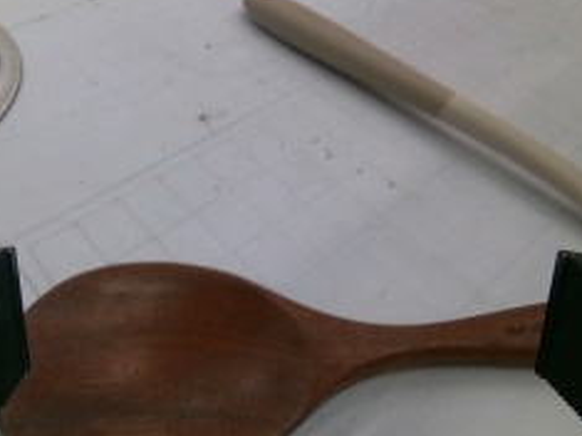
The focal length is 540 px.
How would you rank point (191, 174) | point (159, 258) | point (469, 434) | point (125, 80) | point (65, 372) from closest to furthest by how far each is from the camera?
1. point (65, 372)
2. point (469, 434)
3. point (159, 258)
4. point (191, 174)
5. point (125, 80)

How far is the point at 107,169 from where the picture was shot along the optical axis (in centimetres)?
21.7

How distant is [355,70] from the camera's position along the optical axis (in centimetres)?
27.3

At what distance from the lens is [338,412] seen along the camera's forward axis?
169 mm

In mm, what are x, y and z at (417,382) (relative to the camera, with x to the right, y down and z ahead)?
(41, 54, 180)

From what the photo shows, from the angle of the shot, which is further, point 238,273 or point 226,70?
point 226,70

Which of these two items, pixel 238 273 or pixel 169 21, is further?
pixel 169 21

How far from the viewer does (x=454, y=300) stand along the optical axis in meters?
0.205

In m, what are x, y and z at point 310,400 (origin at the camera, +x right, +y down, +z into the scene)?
(0.005, 0.053, 0.156)

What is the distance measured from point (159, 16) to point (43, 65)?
0.243ft

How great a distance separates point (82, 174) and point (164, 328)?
8.5 centimetres

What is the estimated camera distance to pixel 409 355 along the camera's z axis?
0.567 ft

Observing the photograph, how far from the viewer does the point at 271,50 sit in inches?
11.42

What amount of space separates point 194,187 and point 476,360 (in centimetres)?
12.2

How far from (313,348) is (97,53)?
0.191 m

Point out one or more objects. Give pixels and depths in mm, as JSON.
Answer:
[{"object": "wooden spoon", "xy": [199, 377], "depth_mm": 157}]

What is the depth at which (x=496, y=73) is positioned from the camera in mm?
308

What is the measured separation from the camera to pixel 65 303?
160mm
